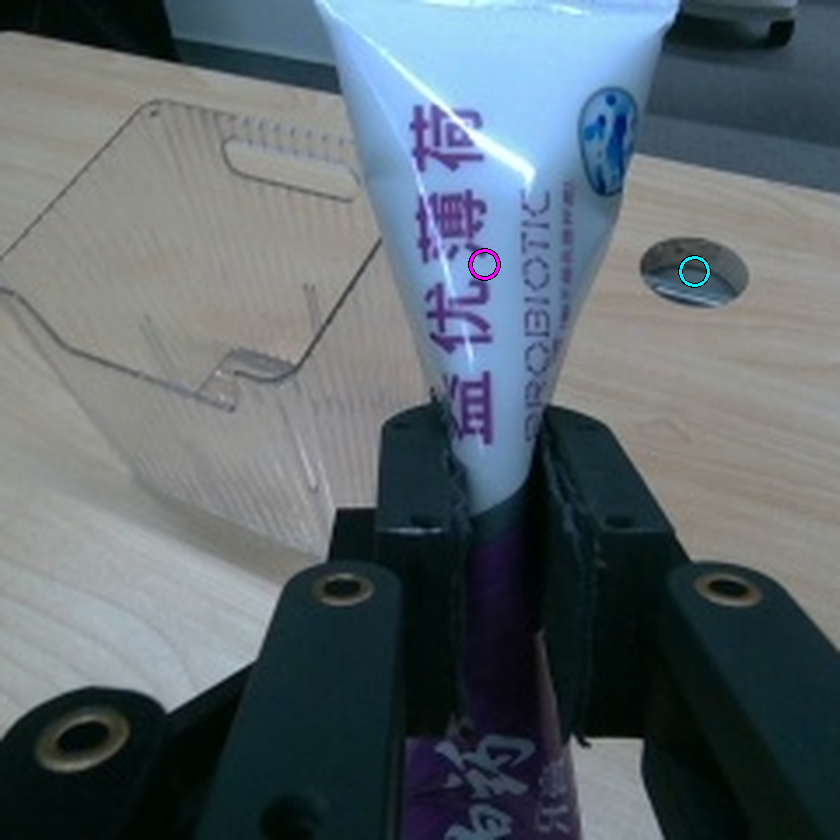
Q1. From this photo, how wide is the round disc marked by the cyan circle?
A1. 0.049 m.

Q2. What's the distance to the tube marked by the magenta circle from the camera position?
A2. 0.078 m.

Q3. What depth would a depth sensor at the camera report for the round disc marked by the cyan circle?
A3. 0.365 m.

